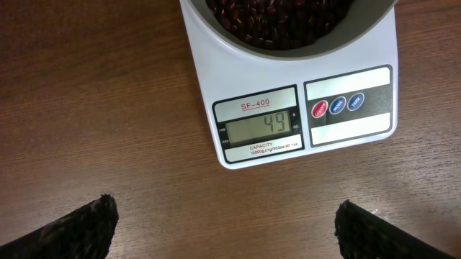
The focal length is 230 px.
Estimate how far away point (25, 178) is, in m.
0.227
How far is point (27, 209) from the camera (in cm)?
23.3
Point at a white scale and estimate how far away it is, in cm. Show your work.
Location: (292, 108)
Edge pixels: (200, 85), (397, 71)
Span in pixels = sqrt((397 - 200)^2 + (85 - 71)^2) = 197 px
Actual span ≈ 15.3 cm
Distance = focal length * actual span / span in pixels = 230 * 15.3 / 197 = 17.9 cm
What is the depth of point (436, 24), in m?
0.192
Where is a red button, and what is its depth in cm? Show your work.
Location: (320, 107)
Edge pixels: (312, 116), (326, 102)
Span in pixels = sqrt((326 - 312)^2 + (116 - 102)^2) = 20 px
Actual span ≈ 1.6 cm
Distance = focal length * actual span / span in pixels = 230 * 1.6 / 20 = 18.4 cm
